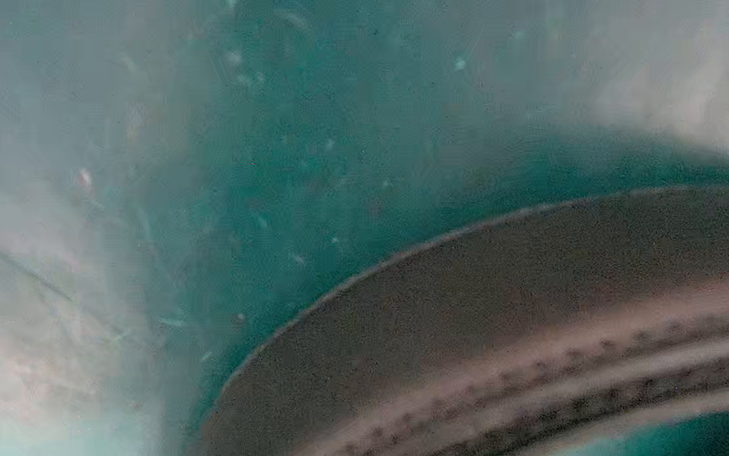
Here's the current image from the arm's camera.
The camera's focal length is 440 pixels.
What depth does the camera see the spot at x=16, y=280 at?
The range from the camera to the spot at x=16, y=280 is 2.5 inches.
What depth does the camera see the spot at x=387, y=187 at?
The range from the camera to the spot at x=387, y=187 is 2.8 inches.
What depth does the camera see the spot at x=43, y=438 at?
The range from the camera to the spot at x=43, y=438 is 3.0 inches.
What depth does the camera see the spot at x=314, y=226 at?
The range from the camera to the spot at x=314, y=226 is 2.8 inches.
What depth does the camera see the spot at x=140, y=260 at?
The range from the camera to the spot at x=140, y=260 is 2.6 inches.
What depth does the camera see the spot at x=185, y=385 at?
The range from the camera to the spot at x=185, y=385 is 3.0 inches.
